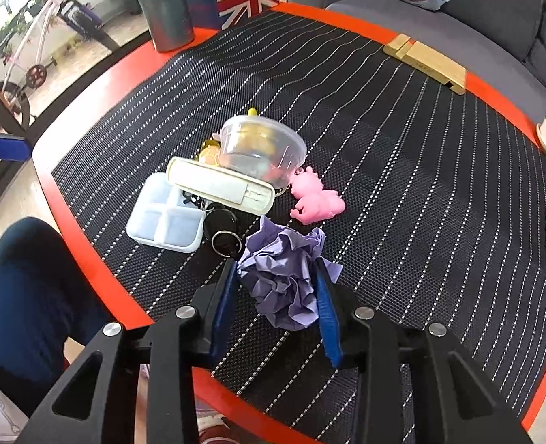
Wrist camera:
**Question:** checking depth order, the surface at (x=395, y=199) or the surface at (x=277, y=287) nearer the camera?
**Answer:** The surface at (x=277, y=287)

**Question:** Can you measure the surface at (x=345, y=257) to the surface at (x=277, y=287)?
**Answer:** 0.071 m

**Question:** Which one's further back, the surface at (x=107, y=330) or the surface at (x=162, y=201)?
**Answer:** The surface at (x=162, y=201)

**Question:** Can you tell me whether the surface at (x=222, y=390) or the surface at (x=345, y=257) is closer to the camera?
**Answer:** The surface at (x=222, y=390)

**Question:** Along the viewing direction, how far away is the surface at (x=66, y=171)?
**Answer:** 0.204 m

